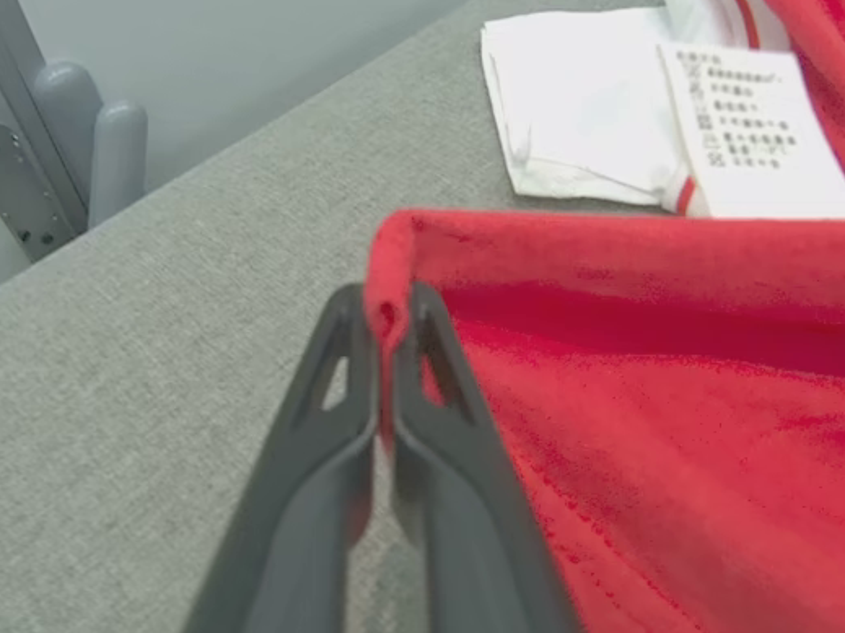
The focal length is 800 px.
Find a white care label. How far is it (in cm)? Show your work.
Position in the image: (757, 150)
Edge pixels: (684, 145), (816, 120)
Size in pixels = √((816 - 684)² + (145 - 120)²) = 134 px
True size ≈ 4.3 cm
Depth = focal length × true size / size in pixels = 800 × 4.3 / 134 = 25.7 cm
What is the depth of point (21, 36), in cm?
50.7
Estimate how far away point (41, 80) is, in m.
0.533
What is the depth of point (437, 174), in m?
0.277
